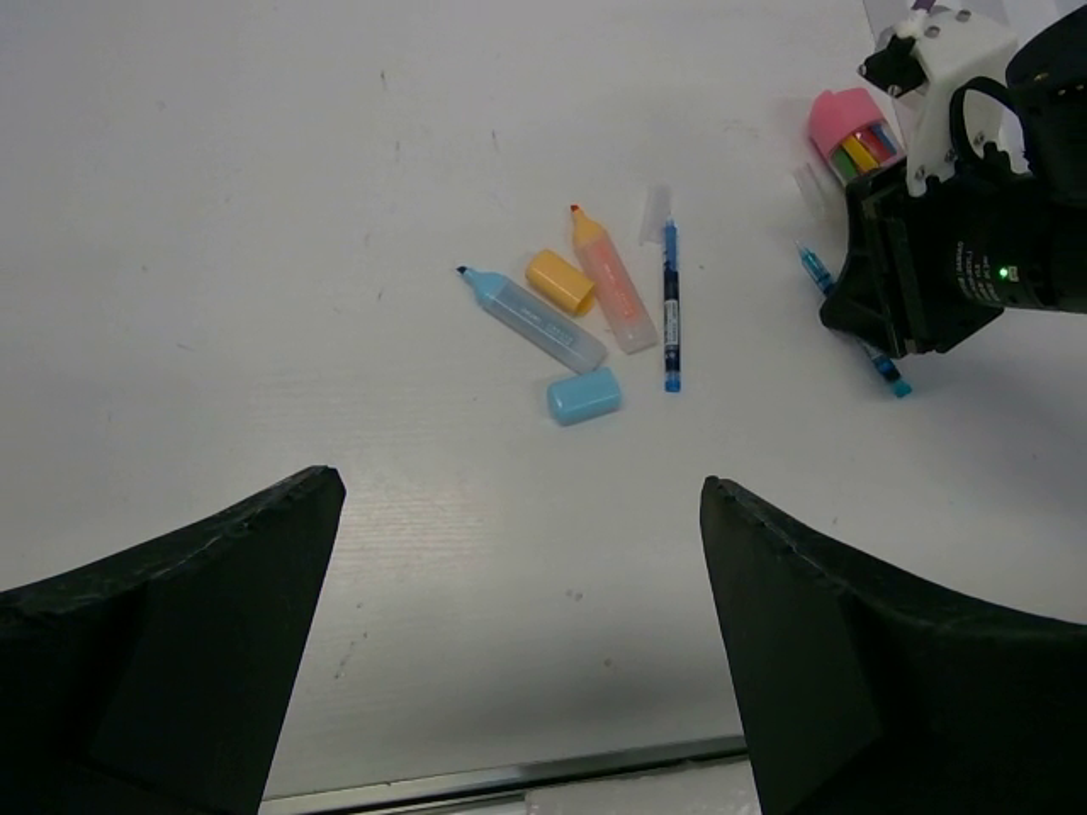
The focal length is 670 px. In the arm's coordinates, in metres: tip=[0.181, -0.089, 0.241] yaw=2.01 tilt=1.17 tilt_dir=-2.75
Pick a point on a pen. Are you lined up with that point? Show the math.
Pen: at (889, 372)
Going straight down, the gripper lands at: (483, 558)
Gap right in the picture ≈ 0.251 m
Gap up in the picture ≈ 0.118 m
Picture right, in the arm's axes = (cos(yaw), sin(yaw)) = (cos(2.01), sin(2.01)) = (-0.425, 0.905)
Picture up, in the arm's axes = (-sin(yaw), cos(yaw)) = (-0.905, -0.425)
Move = gap right × picture right + gap up × picture up = 0.251 × (-0.425, 0.905) + 0.118 × (-0.905, -0.425) = (-0.213, 0.177) m
Goal = tip + move = (0.181, -0.089) + (-0.213, 0.177) = (-0.032, 0.088) m
Length of the move = √((-0.213)² + 0.177²) = 0.277 m
Lined up (within 0.02 m)? 0.277 ≥ 0.02, so no
